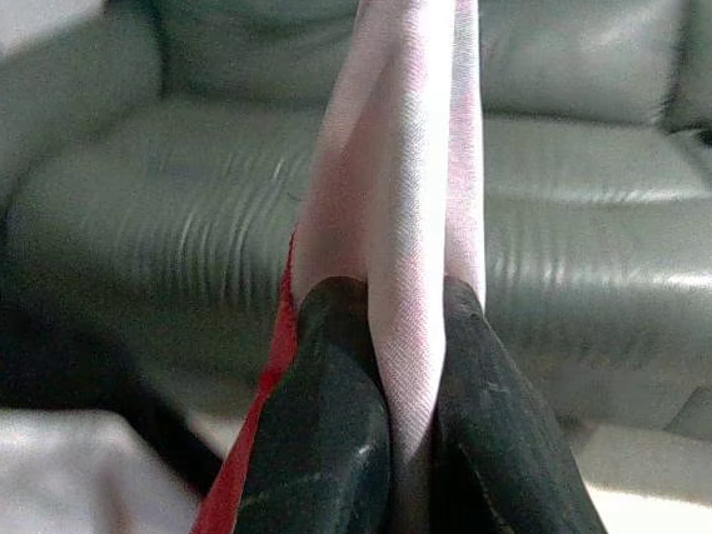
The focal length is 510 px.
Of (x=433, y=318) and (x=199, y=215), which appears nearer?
(x=433, y=318)

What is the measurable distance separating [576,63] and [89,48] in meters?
0.839

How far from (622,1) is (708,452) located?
30.93 inches

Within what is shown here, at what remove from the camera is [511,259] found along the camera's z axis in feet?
2.043

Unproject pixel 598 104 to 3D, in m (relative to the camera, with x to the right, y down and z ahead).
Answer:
(0.432, -0.289, 0.904)

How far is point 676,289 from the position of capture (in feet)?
1.967

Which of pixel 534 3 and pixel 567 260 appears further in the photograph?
pixel 534 3

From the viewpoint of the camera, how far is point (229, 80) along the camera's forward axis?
3.052 feet

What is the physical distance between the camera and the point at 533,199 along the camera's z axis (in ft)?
2.399

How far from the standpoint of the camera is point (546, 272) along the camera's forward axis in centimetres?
61.3

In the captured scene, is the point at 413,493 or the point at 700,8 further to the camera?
the point at 700,8

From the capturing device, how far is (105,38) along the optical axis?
34.96 inches

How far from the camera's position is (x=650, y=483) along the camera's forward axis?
81.2 centimetres

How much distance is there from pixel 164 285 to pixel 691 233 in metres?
0.693

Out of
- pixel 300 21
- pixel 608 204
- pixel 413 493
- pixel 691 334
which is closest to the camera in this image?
pixel 413 493

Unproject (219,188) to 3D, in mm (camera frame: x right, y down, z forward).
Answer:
(-195, -113, 727)

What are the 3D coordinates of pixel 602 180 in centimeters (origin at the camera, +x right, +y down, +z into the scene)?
(37.0, -13.0, 76.4)

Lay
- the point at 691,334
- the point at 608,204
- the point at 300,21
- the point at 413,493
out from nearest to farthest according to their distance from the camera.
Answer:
the point at 413,493 → the point at 691,334 → the point at 608,204 → the point at 300,21

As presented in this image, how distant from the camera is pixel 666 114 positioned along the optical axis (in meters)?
0.928

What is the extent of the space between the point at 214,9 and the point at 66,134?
338 millimetres

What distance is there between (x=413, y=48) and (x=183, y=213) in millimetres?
661

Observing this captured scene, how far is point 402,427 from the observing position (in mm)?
61

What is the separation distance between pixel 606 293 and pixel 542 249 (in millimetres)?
89
